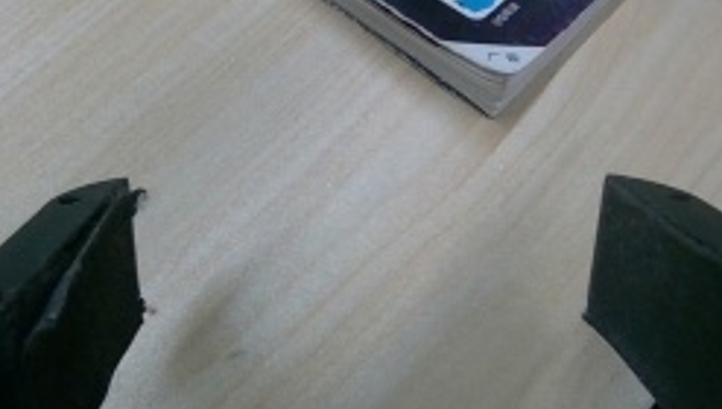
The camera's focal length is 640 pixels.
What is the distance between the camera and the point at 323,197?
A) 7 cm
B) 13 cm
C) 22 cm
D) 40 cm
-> B
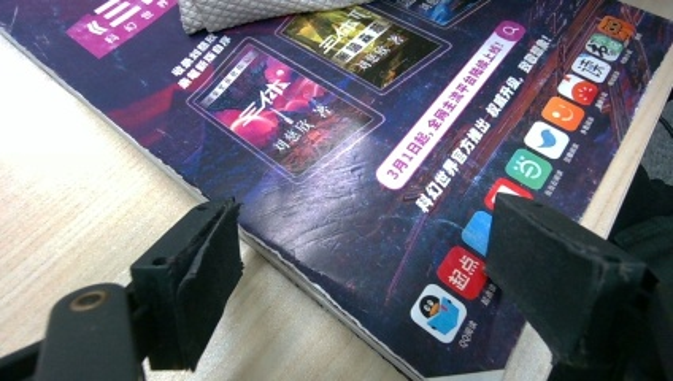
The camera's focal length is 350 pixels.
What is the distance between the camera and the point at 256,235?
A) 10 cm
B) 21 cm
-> A
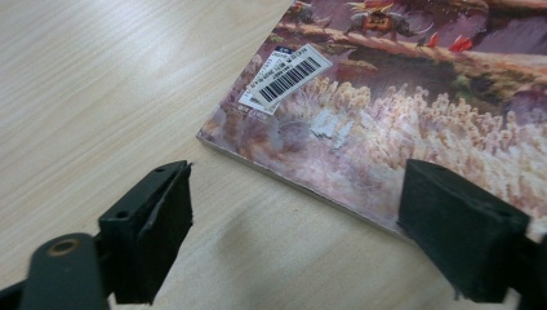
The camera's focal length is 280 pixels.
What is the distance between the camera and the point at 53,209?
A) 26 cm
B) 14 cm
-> B
